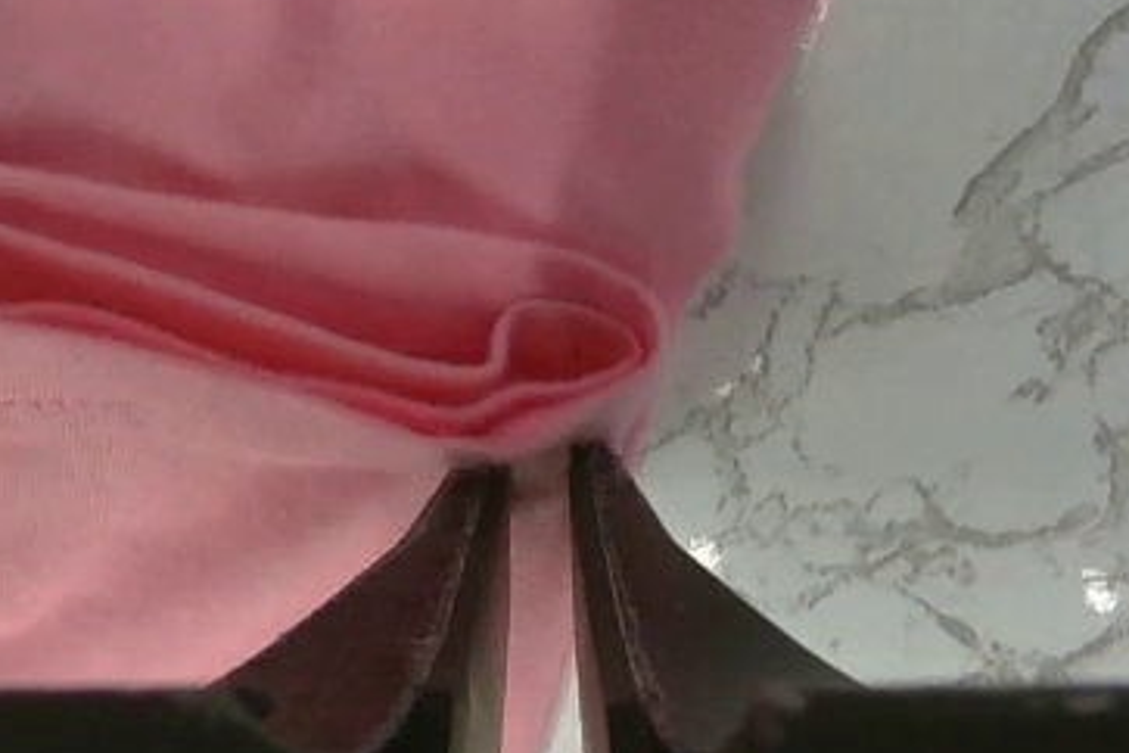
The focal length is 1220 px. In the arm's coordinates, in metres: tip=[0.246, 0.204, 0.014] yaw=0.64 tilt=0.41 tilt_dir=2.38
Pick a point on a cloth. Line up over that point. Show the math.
Cloth: at (181, 17)
Where the gripper would land: (538, 471)
Offset right in the picture ≈ -0.035 m
Offset up in the picture ≈ 0.056 m
Picture right, in the arm's axes = (cos(yaw), sin(yaw)) = (cos(0.64), sin(0.64)) = (0.802, 0.597)
Picture up, in the arm's axes = (-sin(yaw), cos(yaw)) = (-0.597, 0.802)
Move = offset right × picture right + offset up × picture up = -0.035 × (0.802, 0.597) + 0.056 × (-0.597, 0.802) = (-0.062, 0.024) m
Goal = tip + move = (0.246, 0.204) + (-0.062, 0.024) = (0.184, 0.228) m
Length of the move = √((-0.062)² + 0.024²) = 0.066 m
Lined up before moving (within 0.02 m)? 0.066 ≥ 0.02, so no
